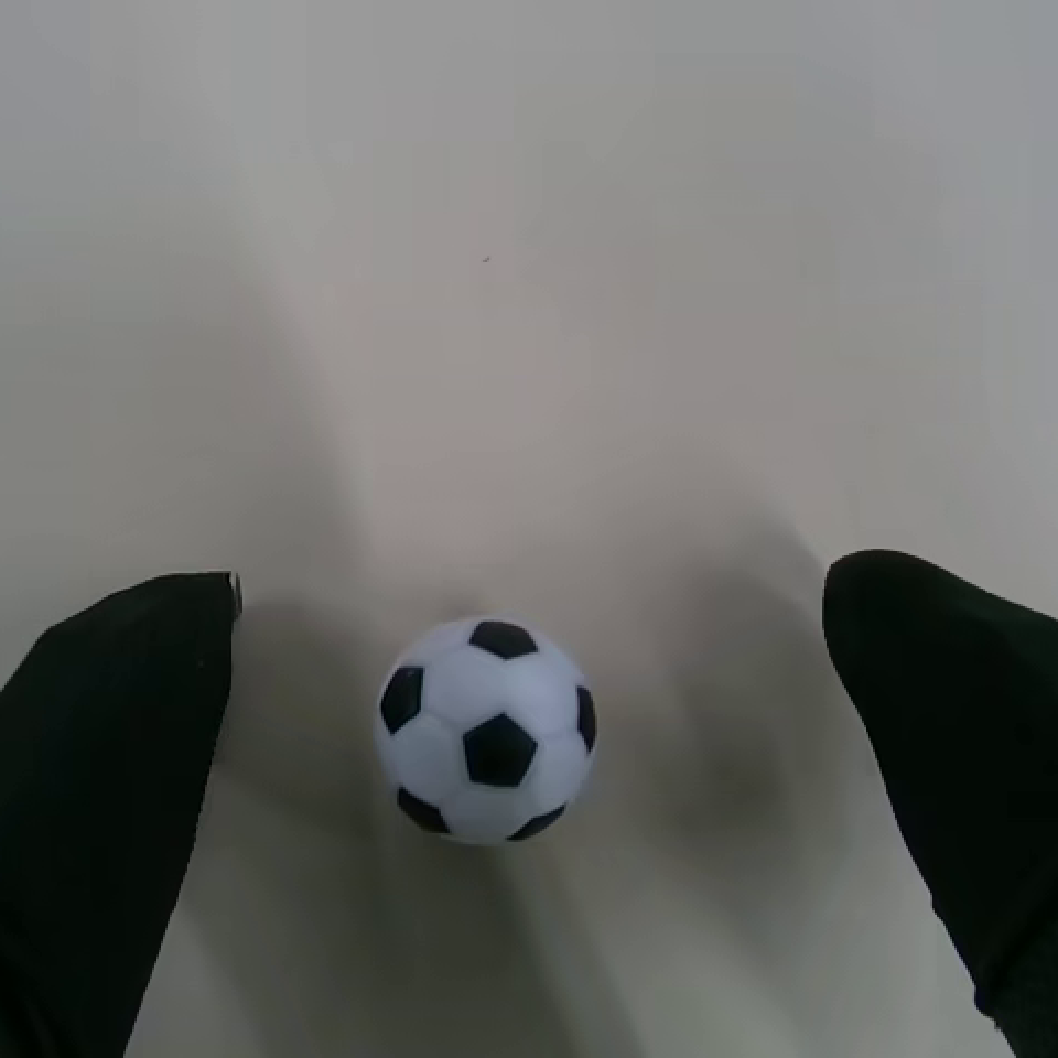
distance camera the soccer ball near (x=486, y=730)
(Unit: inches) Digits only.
3.1
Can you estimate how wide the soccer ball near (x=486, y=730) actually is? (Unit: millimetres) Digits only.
21
